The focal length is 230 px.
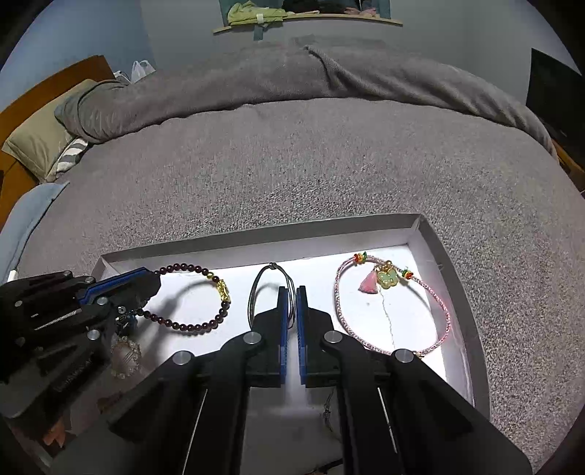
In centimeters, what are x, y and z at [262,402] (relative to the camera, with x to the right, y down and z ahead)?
(-1.6, 9.8, 11.0)

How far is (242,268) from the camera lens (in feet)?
0.571

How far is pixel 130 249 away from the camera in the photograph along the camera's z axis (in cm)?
16.6

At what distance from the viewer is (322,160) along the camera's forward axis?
259mm

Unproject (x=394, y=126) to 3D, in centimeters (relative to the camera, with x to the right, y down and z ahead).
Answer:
(17.0, -18.3, 30.4)

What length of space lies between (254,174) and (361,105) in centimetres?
28.9

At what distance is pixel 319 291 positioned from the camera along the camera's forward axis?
0.152 m

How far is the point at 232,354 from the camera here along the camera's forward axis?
7.1 centimetres

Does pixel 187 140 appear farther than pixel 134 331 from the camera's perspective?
Yes

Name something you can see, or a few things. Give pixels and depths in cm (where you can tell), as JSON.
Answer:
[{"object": "white tray", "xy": [435, 234], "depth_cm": 12.5}, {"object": "wire bangle", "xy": [270, 288]}]

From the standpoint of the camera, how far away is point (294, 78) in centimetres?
41.0

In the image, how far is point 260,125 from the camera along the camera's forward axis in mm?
360

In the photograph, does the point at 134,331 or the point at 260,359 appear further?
the point at 134,331

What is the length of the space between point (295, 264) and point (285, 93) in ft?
1.418

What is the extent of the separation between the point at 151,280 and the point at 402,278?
0.176 metres

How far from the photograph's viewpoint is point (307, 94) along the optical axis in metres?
0.421

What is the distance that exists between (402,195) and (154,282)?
0.231 m

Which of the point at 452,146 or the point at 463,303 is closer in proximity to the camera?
the point at 463,303
